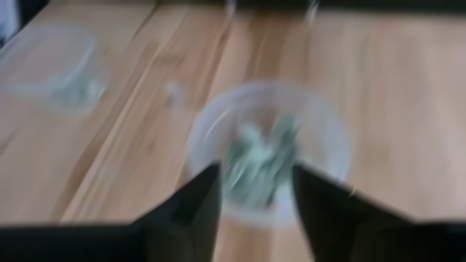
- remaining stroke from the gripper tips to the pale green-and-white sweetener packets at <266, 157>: 8 cm.
